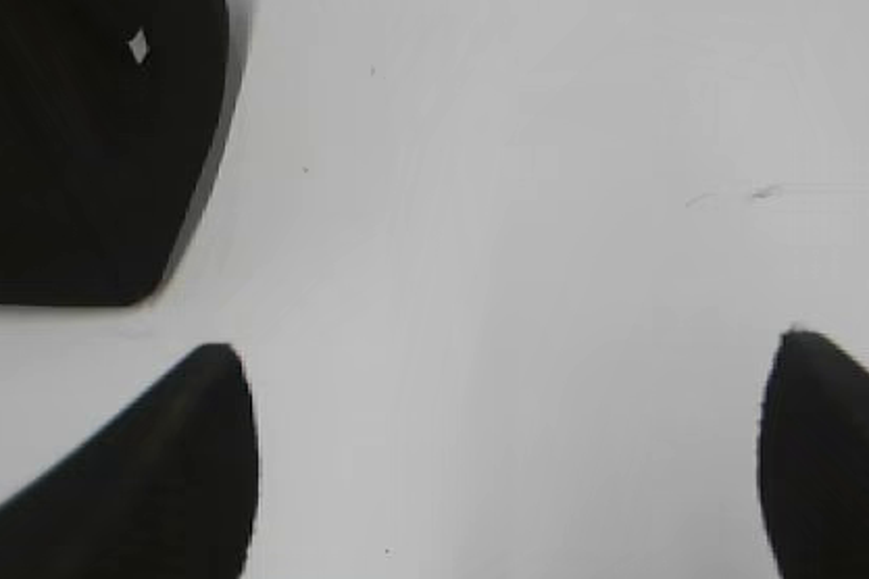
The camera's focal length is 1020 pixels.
Measured from the fingertips, the black bag at (57,167) is 26 centimetres away.
